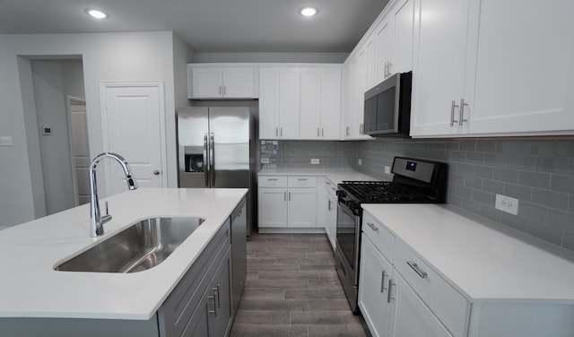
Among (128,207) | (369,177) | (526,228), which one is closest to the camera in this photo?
(526,228)

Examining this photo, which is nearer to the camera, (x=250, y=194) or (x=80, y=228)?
(x=80, y=228)

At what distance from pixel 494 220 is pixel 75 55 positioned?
4.87m

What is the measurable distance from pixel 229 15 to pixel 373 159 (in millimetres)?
2500

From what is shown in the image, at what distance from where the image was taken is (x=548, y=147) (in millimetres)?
1138

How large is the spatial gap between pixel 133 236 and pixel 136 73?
8.96 ft

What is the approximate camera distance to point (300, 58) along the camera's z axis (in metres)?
3.93

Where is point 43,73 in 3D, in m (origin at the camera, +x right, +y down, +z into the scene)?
(-3.70, -1.44, 3.69)

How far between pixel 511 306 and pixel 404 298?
513 millimetres

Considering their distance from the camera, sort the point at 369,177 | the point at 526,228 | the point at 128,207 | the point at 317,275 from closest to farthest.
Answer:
the point at 526,228
the point at 128,207
the point at 317,275
the point at 369,177

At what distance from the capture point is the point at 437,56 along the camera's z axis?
4.61 ft

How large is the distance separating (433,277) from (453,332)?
180 mm

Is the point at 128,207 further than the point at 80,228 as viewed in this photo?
Yes

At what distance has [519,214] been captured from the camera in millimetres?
1264

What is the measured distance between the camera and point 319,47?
12.3 feet

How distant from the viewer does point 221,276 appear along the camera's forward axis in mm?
1488

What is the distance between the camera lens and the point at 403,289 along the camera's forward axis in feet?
4.02

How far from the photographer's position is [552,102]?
0.80 meters

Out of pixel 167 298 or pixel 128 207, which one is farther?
pixel 128 207

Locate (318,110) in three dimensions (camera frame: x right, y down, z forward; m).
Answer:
(0.48, -0.87, 3.64)

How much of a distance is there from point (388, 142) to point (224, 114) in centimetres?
210

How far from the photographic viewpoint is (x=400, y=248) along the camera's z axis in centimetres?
124

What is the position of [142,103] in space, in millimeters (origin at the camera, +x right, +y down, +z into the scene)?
(-1968, -883, 3303)
